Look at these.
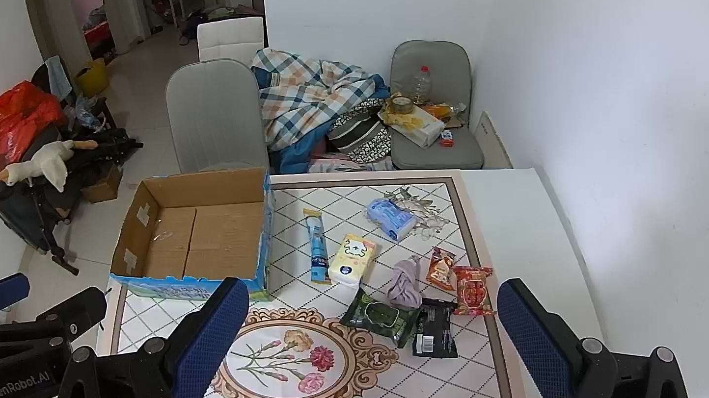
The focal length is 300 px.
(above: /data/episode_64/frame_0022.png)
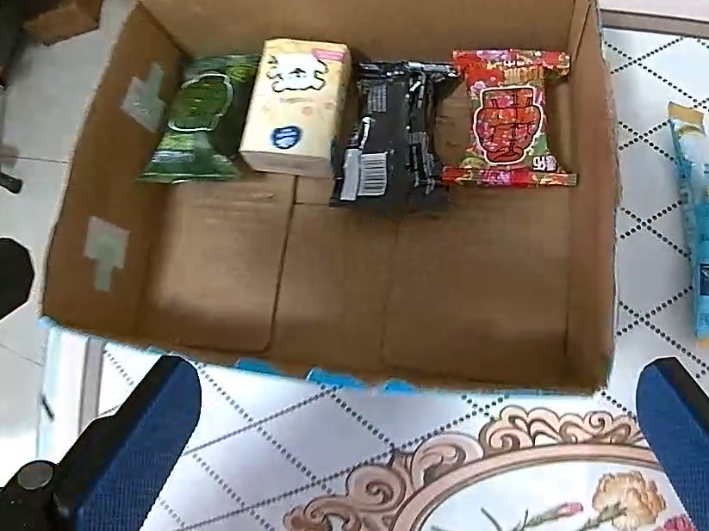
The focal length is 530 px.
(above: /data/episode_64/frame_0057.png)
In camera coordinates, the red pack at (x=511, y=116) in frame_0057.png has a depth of 34 cm.
